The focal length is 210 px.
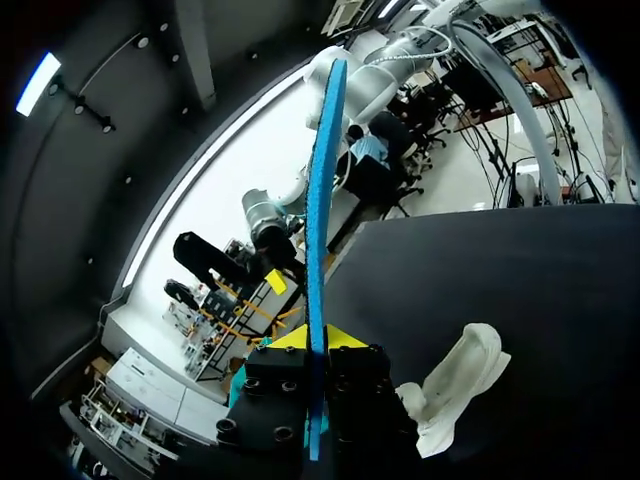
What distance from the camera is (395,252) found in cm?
70.5

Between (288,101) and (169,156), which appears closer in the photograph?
(169,156)

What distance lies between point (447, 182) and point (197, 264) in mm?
2809

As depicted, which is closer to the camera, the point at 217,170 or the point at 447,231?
the point at 447,231

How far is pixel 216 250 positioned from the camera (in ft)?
6.826

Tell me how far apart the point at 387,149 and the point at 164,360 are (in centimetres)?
452.2

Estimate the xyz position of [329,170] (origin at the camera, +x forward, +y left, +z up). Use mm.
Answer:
(75, -4, 28)

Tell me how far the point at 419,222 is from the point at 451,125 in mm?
3290

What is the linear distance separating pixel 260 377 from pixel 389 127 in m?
2.998

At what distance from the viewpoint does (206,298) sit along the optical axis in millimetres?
2532

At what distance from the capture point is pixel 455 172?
1925 mm

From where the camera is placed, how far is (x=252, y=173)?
3081 mm

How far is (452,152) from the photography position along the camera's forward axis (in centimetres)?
219.5

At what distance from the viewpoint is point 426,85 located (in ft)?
8.945

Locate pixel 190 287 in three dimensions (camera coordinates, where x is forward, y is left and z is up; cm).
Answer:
(286.3, 202.2, -67.1)

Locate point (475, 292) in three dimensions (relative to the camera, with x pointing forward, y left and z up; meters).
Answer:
(0.346, -0.330, -0.100)

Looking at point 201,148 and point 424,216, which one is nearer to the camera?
point 424,216

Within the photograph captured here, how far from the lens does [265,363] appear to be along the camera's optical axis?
0.232ft

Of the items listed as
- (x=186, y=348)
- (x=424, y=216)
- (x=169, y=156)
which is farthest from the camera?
(x=186, y=348)

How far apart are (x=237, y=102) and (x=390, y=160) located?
8.282ft

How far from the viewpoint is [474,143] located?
1816 millimetres

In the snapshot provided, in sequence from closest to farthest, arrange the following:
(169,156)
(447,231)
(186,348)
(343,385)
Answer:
1. (343,385)
2. (447,231)
3. (169,156)
4. (186,348)

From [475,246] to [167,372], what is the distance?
3756mm
